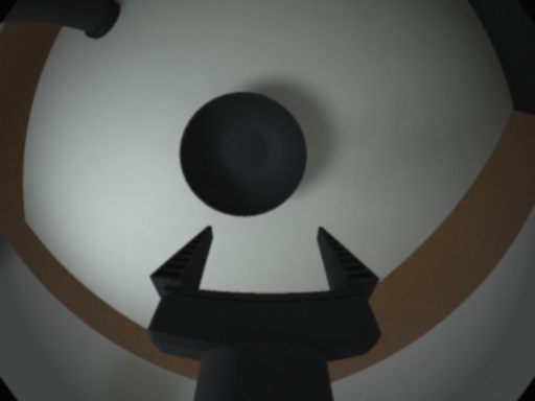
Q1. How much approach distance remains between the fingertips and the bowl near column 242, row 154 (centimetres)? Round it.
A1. 15 centimetres

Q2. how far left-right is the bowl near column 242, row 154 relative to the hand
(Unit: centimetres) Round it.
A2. 4 centimetres left

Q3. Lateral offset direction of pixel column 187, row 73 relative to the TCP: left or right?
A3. left

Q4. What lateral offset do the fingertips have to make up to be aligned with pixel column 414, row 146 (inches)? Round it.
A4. 11 inches right

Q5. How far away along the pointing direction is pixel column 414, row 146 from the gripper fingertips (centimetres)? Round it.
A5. 16 centimetres

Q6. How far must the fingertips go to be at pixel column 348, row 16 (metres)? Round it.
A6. 0.36 metres

